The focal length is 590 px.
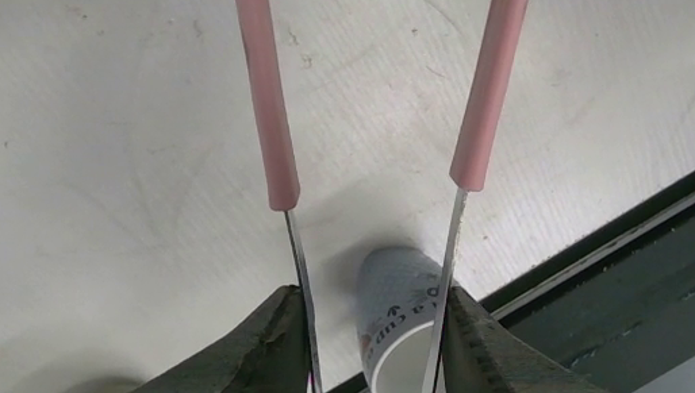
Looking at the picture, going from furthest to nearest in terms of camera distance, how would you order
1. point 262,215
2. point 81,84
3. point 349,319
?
point 349,319 → point 262,215 → point 81,84

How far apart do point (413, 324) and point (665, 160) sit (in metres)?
0.210

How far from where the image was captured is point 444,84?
30.8 cm

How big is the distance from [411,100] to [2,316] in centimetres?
24.4

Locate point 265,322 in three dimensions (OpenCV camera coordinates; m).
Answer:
(-0.016, 0.024, 0.114)

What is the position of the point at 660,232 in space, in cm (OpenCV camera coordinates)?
(21.4, 2.5, 38.6)

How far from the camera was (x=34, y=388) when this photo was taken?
1.106 ft

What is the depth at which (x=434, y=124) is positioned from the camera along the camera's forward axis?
31.7cm

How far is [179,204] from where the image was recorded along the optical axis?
308 mm

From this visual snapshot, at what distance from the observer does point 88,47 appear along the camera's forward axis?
26.9 centimetres

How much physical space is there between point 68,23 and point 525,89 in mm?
225

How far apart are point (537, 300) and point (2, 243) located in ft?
1.053

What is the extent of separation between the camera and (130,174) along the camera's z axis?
297 millimetres

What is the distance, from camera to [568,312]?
39.8 centimetres

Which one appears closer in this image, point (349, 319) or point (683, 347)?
point (349, 319)

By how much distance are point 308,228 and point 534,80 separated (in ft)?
0.485

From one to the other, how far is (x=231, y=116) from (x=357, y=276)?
0.117 metres

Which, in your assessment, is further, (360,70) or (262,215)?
(262,215)

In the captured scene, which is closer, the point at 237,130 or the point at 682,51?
the point at 237,130

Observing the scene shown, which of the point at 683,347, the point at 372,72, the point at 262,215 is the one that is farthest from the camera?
the point at 683,347

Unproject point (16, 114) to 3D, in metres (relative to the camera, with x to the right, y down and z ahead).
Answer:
(-0.149, -0.037, 0.275)

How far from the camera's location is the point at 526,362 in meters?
0.090

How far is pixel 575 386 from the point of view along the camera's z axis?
0.080 meters
